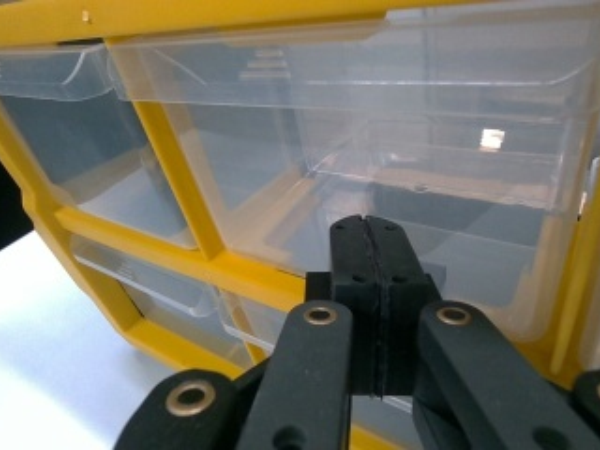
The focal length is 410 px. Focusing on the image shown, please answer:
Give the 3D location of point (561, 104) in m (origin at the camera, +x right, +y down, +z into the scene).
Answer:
(0.042, -0.020, 0.063)

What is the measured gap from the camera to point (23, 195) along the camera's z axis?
0.751 ft

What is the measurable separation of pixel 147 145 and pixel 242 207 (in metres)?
0.041

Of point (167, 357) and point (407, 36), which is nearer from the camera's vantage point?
point (407, 36)

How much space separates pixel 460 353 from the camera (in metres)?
0.061

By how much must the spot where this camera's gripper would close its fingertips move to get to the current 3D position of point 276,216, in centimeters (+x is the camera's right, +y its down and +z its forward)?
(-2.4, -0.9, 1.1)

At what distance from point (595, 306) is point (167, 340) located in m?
0.242

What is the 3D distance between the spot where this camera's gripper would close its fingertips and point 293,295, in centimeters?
2.9

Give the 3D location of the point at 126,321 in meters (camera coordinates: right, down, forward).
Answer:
(-0.114, 0.064, 0.278)

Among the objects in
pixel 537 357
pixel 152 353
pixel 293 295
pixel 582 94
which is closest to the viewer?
pixel 582 94

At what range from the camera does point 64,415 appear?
0.268 metres

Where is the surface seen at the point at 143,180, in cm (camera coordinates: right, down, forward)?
(-6.1, -1.7, 16.4)

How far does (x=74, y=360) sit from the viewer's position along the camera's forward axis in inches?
12.00

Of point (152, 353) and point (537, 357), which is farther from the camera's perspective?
point (152, 353)

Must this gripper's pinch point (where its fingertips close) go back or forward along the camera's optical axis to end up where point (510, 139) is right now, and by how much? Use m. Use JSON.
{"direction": "back", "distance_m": 0.033}

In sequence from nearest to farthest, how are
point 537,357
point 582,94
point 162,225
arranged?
point 582,94, point 537,357, point 162,225

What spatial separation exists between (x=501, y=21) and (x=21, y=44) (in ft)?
0.492

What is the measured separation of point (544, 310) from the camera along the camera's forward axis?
0.307ft

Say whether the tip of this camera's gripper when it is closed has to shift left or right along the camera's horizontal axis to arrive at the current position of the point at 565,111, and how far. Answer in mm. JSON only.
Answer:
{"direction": "right", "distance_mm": 27}

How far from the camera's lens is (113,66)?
11.6 centimetres

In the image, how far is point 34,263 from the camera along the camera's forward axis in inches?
16.79

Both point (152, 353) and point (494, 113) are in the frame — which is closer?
point (494, 113)

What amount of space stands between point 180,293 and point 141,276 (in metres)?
0.030

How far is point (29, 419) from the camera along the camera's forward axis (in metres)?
0.272

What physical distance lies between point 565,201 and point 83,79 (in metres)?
0.128

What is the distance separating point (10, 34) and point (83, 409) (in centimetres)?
22.5

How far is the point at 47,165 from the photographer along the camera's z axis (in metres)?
0.206
